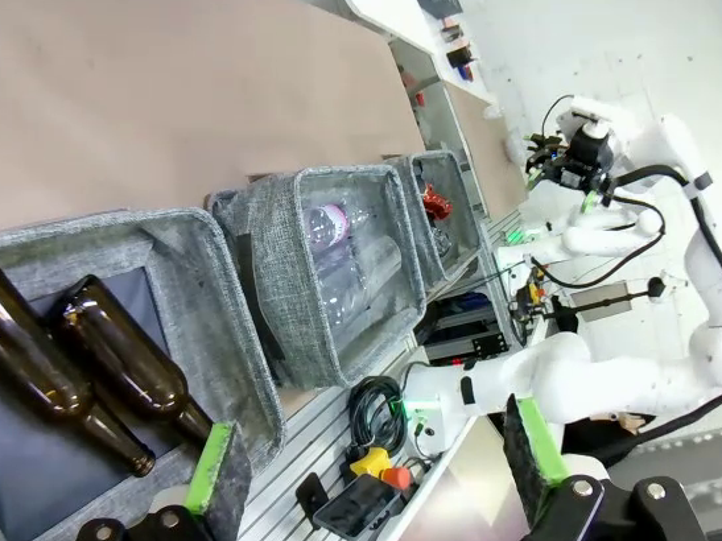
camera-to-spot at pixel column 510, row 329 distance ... 1.97 metres
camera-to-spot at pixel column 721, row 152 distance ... 2.61 metres
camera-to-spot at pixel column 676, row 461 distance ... 3.01 metres
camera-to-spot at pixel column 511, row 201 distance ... 2.31 metres
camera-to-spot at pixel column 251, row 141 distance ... 0.57 metres
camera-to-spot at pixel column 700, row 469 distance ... 2.77 metres
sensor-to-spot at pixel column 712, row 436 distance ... 3.04 metres
